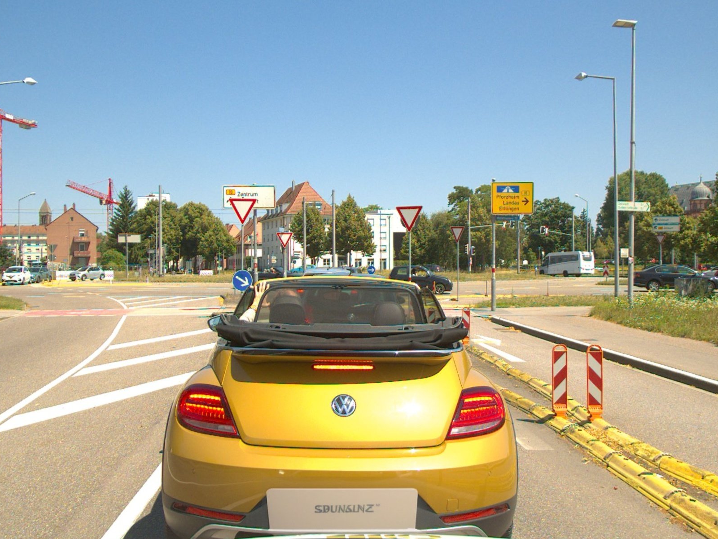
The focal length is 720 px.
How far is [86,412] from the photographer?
7687 millimetres

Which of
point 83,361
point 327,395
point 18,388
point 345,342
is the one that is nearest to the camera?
point 327,395

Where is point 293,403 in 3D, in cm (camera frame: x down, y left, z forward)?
(58, 30, 328)

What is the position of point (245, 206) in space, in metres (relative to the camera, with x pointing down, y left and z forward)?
(-1.75, 3.35, 21.23)

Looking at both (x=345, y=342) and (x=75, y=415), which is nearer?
(x=345, y=342)

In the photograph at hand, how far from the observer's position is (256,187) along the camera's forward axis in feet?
83.3

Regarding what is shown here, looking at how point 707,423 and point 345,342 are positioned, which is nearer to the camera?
point 345,342

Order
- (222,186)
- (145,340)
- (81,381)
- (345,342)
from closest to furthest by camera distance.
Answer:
(345,342) → (81,381) → (145,340) → (222,186)

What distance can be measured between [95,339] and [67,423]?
937cm

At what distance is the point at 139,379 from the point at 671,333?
11.1m

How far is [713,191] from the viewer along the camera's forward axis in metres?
24.8

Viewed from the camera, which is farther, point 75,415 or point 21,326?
point 21,326

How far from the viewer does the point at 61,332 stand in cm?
1819

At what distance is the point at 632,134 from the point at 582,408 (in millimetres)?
15323

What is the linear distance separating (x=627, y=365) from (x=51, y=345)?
11386 mm

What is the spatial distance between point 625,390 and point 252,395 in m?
7.27

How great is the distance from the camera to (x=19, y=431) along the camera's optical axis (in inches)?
271

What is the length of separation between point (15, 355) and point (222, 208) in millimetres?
11967

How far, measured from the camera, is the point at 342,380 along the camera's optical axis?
3.40 metres

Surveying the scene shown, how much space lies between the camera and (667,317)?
16702 millimetres

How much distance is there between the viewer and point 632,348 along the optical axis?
13.1m

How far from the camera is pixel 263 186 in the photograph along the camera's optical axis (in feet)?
83.3

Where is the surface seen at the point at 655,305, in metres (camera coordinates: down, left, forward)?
(0.92, -8.00, 19.71)
